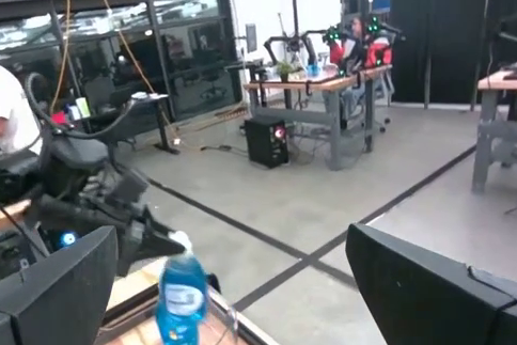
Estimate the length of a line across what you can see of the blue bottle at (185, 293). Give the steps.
Actual size ~ 7.5 cm
Edges: (159, 291), (206, 296)
Size in the image = sqrt((206 - 159)**2 + (296 - 291)**2) = 47 px
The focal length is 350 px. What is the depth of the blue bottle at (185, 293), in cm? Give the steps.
Depth = focal length * actual size / size in the image = 350 * 7.5 / 47 = 55.9 cm
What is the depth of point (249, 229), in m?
2.71
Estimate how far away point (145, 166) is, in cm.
464.7
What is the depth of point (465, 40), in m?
4.07
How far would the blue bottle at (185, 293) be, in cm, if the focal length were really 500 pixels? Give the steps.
Depth = focal length * actual size / size in the image = 500 * 7.5 / 47 = 79.8 cm
